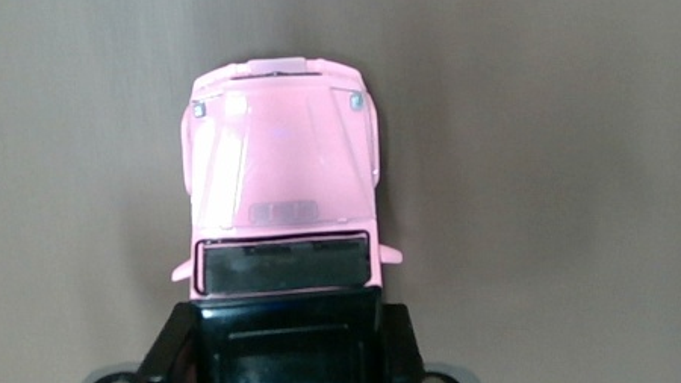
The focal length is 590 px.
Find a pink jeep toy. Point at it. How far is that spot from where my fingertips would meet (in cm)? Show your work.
Where the fingertips would meet: at (290, 332), depth ≈ 16.4 cm
Pink jeep toy: at (280, 138), depth ≈ 14.6 cm
Forward = object depth - fingertip depth = 14.6 - 16.4 = -1.8 cm
Right of the fingertips ≈ -0.1 cm
Down from the fingertips ≈ -5.5 cm
Distance = sqrt(forward^2 + right^2 + down^2) = sqrt((-1.8)^2 + (-0.1)^2 + (-5.5)^2) = 5.8 cm
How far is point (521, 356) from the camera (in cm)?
18.2
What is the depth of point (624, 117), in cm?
17.4
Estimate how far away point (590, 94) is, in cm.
17.3
